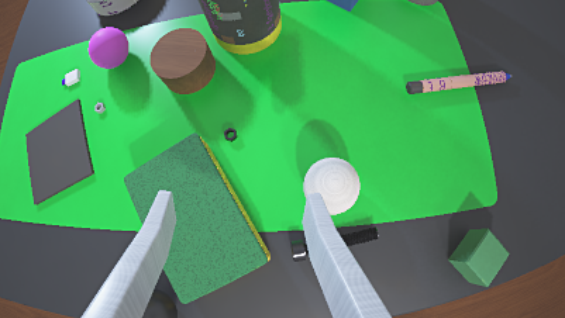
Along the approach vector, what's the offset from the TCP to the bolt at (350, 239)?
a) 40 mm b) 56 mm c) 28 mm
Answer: c)
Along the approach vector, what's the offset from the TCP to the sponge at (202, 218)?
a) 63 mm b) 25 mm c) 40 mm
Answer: c)
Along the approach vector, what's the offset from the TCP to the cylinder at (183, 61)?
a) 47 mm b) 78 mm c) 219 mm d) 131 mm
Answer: d)
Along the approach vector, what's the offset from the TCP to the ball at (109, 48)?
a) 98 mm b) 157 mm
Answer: b)
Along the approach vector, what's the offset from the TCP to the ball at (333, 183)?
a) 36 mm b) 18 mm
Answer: a)
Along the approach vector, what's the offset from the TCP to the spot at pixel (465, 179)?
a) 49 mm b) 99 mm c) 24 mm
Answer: a)
